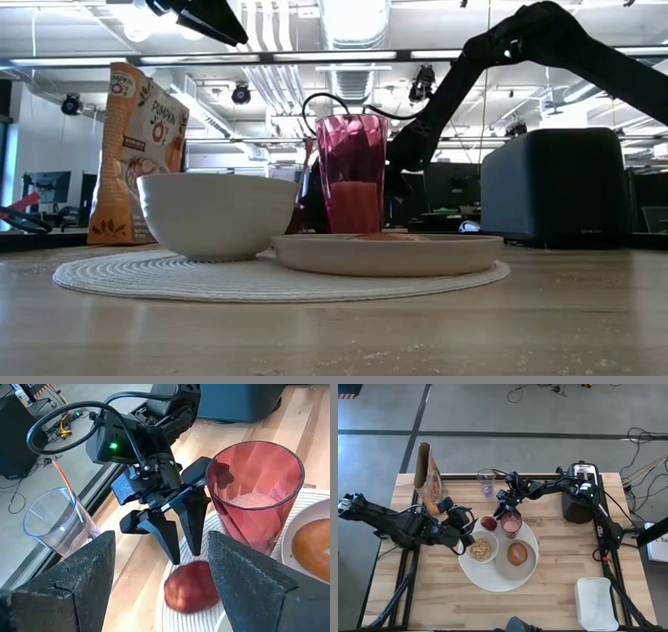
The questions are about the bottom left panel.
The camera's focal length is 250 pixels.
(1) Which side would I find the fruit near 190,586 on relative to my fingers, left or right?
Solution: Right.
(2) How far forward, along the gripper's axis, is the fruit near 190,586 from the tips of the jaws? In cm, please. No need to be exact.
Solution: 14 cm from the fingertips.
